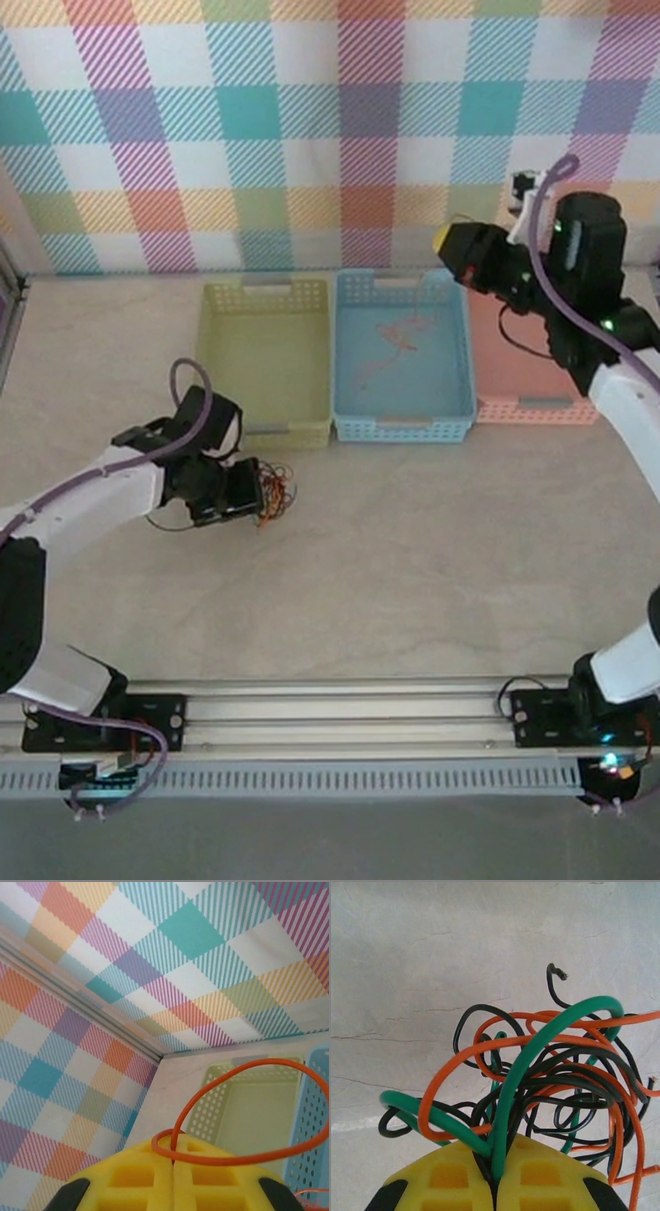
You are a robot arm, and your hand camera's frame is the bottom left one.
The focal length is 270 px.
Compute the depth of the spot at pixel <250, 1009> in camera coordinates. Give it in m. 0.560 meters
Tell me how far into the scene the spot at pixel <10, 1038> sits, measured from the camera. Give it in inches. 27.7 inches
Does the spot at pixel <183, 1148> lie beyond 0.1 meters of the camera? no
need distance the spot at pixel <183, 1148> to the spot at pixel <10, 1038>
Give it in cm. 74.7 centimeters
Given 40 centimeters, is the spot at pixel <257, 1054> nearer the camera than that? no
